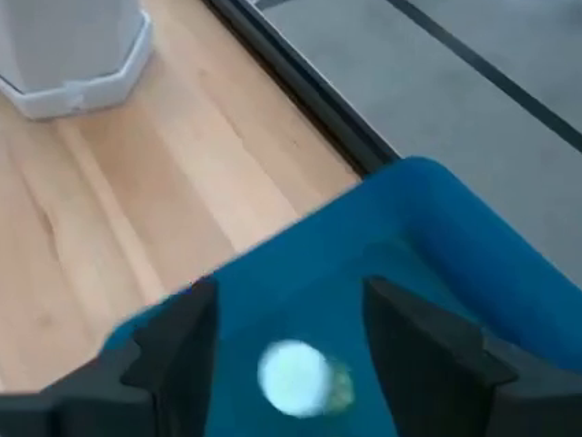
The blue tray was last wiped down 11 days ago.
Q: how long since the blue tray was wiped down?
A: 11 days
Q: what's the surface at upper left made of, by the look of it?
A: light wood
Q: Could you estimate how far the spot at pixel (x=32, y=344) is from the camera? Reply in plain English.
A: It's roughly 0.227 metres from the lens.
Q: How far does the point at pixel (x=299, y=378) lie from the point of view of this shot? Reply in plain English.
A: 0.228 metres.
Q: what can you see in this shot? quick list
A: A blue tray with a small white-topped item in it, black gripper fingers, a whitish container, a wooden surface and a grey area beyond a dark edge.
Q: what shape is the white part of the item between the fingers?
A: roundish
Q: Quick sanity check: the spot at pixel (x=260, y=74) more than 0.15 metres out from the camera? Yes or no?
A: Yes
